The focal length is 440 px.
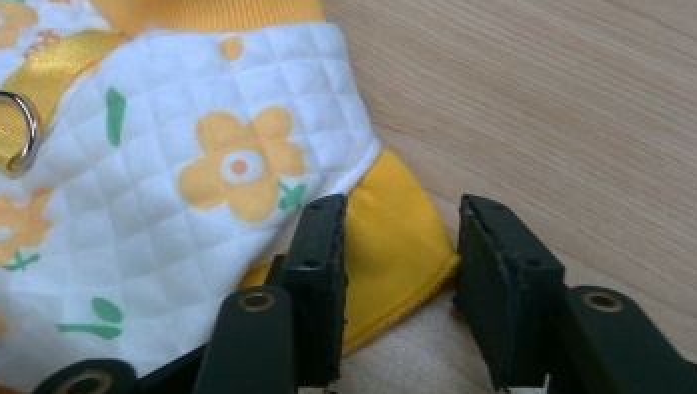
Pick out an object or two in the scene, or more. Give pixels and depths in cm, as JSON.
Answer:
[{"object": "yellow sleeve cuff", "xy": [392, 235], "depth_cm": 9.4}]

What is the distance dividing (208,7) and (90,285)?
0.223ft

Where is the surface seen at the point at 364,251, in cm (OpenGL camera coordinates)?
(0.3, -1.1, -9.2)

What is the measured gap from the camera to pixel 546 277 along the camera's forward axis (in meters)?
0.066

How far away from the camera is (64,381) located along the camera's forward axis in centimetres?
5.6

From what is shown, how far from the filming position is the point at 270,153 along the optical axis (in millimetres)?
97

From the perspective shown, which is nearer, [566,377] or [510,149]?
[566,377]

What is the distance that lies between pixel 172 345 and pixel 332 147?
0.053m

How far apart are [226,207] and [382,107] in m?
0.061

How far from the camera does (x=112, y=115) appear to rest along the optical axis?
0.374 ft

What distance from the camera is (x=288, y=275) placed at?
69 millimetres

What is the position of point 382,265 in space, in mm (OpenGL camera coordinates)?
(7, -14, -91)

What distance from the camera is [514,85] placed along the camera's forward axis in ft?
0.445

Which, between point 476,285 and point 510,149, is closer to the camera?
point 476,285

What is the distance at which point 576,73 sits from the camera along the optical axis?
0.136 meters

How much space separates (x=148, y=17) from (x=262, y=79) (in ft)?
0.138

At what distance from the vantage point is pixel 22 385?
0.282ft

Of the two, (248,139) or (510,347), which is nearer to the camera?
(510,347)
